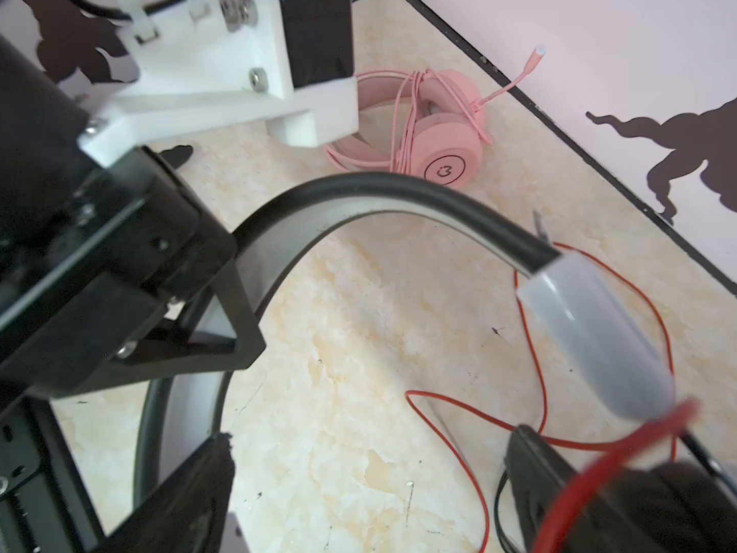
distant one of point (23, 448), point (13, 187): point (23, 448)
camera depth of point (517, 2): 19.4 in
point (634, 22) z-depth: 16.1 in
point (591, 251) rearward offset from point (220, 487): 14.4 in
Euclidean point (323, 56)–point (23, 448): 16.9 in
